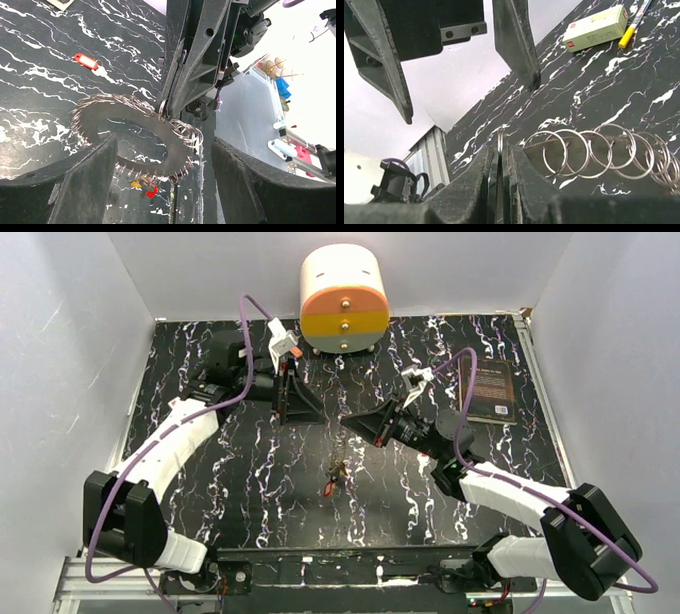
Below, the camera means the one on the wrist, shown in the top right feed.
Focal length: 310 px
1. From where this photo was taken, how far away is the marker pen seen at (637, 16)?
approx. 54.4 centimetres
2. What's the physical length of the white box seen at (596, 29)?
approx. 12.0 centimetres
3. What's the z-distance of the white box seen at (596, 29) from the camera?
approx. 54.8 centimetres
